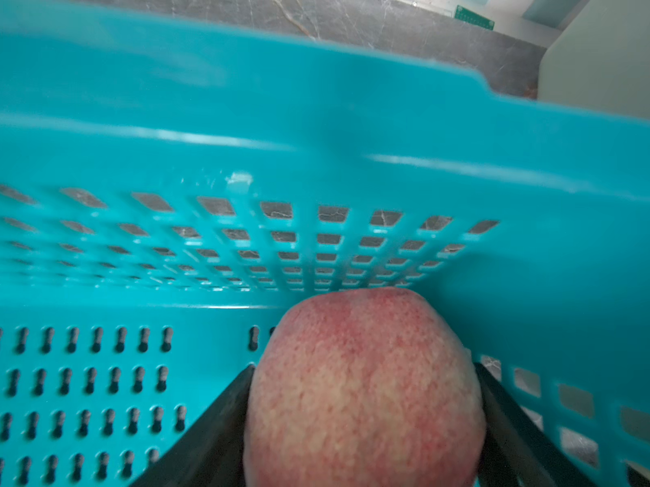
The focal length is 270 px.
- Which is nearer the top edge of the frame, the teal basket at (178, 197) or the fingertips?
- The teal basket at (178, 197) is closer to the top edge than the fingertips.
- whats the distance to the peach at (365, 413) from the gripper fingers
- My estimate: 1.2 inches.
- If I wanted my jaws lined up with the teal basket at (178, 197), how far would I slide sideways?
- 1.4 inches to the left, approximately.
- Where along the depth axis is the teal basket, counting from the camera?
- It's 2.0 inches away.
